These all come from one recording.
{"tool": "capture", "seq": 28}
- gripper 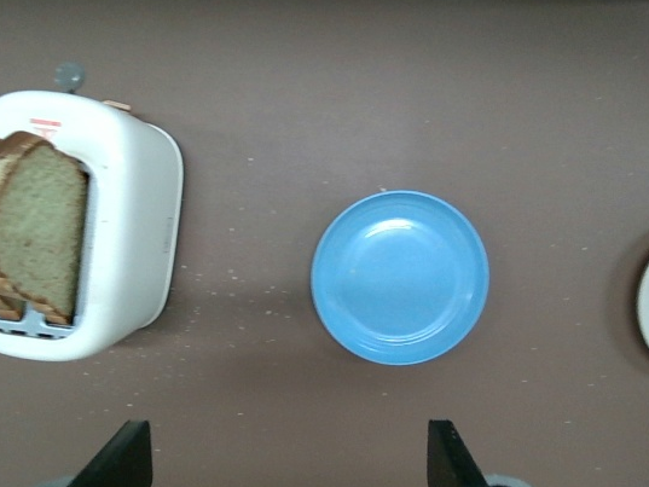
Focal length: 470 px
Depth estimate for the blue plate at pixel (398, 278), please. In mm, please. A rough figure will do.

Approximately 542 mm.

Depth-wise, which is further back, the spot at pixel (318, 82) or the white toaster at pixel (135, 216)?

The spot at pixel (318, 82).

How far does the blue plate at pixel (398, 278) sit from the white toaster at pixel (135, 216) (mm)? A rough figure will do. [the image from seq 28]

Approximately 292 mm.

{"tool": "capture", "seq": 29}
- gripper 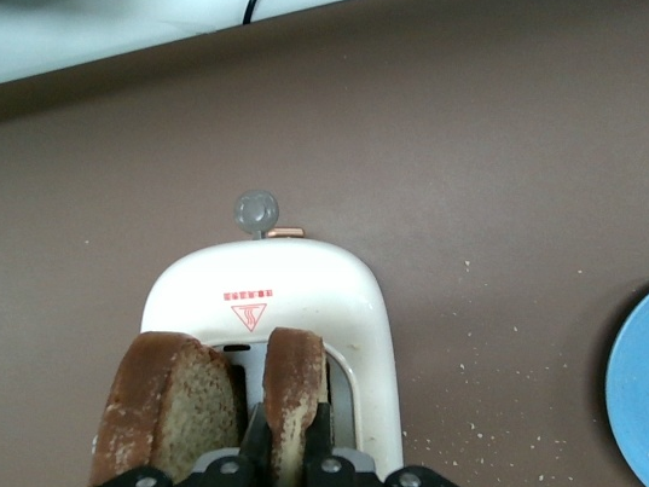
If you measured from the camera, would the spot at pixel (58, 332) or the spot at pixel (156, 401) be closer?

The spot at pixel (156, 401).

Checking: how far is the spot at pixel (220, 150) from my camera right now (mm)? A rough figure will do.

Approximately 401 mm.

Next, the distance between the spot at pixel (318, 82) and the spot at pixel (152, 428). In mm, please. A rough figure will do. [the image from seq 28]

Approximately 450 mm.

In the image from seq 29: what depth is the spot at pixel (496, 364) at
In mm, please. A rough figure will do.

Approximately 372 mm.

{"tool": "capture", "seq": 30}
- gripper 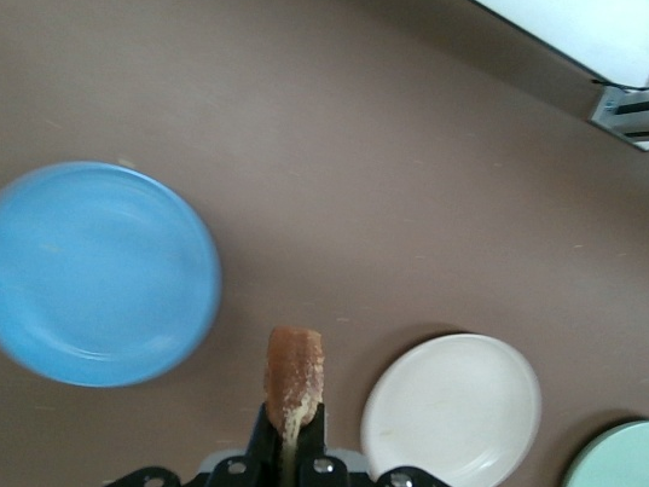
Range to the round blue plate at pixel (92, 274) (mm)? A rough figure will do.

Approximately 418 mm.

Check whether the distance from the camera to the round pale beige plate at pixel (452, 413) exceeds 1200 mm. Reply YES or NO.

NO.

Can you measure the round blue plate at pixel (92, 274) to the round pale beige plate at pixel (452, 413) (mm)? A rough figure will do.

Approximately 398 mm.

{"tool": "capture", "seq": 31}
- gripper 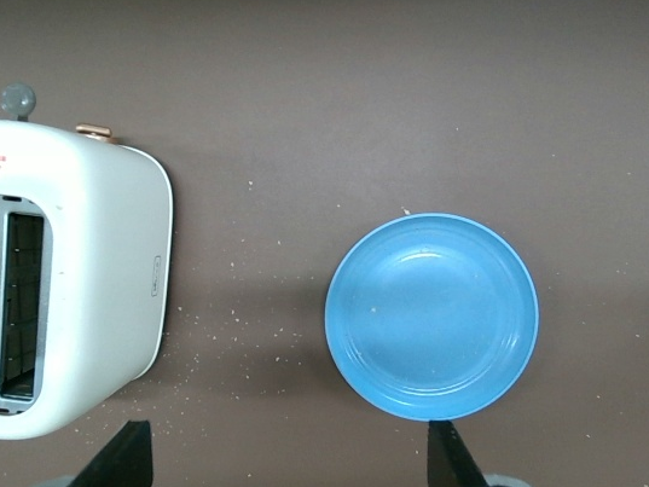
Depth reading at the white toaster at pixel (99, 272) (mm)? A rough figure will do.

Approximately 326 mm.

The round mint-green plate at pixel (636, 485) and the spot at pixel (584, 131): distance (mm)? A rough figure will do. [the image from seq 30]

Approximately 443 mm.

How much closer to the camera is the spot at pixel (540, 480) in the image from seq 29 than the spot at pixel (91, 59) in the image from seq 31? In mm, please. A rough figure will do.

101 mm.

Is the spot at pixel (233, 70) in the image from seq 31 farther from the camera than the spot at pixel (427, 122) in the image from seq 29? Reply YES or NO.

YES.

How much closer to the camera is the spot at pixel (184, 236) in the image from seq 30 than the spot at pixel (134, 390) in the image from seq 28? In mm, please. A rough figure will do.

128 mm.

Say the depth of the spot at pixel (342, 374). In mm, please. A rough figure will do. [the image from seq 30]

Approximately 488 mm.

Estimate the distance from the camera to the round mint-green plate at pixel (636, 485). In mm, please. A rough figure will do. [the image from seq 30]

Approximately 577 mm.

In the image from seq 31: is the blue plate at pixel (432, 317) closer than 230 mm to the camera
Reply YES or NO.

NO.

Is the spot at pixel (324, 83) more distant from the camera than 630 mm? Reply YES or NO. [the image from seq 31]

NO.

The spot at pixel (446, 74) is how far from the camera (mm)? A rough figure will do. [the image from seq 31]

Approximately 450 mm.

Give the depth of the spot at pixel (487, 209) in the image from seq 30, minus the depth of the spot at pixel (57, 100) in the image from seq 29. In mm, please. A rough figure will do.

77 mm.

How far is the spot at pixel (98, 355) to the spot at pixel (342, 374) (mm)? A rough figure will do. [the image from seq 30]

Approximately 238 mm.

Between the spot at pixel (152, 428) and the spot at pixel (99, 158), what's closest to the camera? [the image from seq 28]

The spot at pixel (99, 158).

